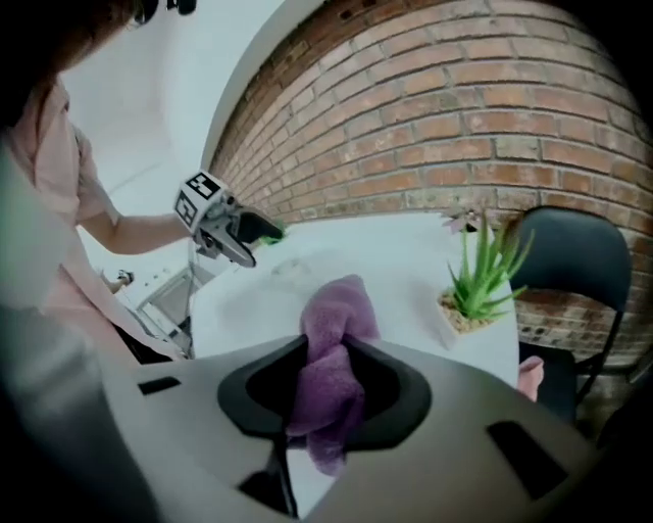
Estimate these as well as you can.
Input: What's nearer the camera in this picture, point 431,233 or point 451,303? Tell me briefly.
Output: Pretty sure it's point 451,303.
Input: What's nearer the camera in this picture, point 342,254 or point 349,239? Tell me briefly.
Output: Pretty sure it's point 342,254.
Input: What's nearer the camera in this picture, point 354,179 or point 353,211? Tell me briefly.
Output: Pretty sure it's point 354,179.
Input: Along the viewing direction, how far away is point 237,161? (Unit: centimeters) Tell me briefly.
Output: 82.3 cm.
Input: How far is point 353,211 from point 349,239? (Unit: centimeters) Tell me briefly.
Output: 18.2 cm or so.
